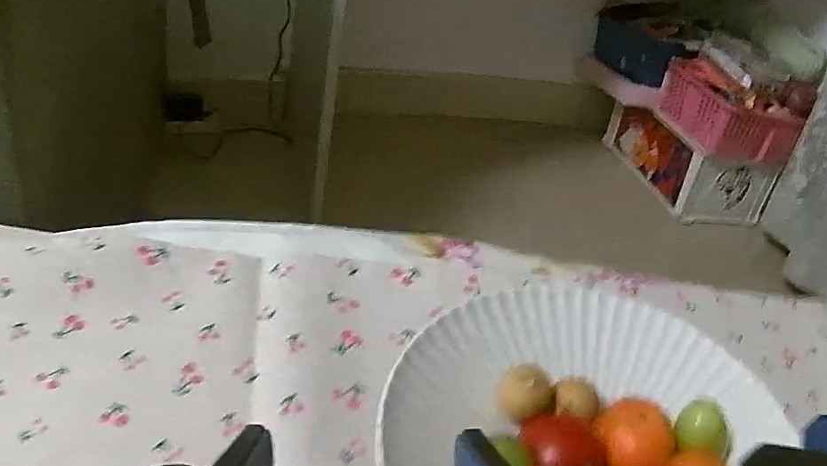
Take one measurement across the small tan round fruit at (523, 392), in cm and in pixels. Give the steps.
True size ≈ 2.6 cm
Edges: (496, 404), (550, 381)
Size in the image = √((550 - 496)² + (404 - 381)²) = 59 px
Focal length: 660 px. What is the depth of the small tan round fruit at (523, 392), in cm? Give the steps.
Depth = focal length · true size / size in the image = 660 · 2.6 / 59 = 29.1 cm
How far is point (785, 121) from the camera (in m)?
1.01
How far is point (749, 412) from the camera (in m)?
0.29
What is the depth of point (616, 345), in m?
0.33
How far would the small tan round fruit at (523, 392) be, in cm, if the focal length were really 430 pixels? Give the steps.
Depth = focal length · true size / size in the image = 430 · 2.6 / 59 = 18.9 cm
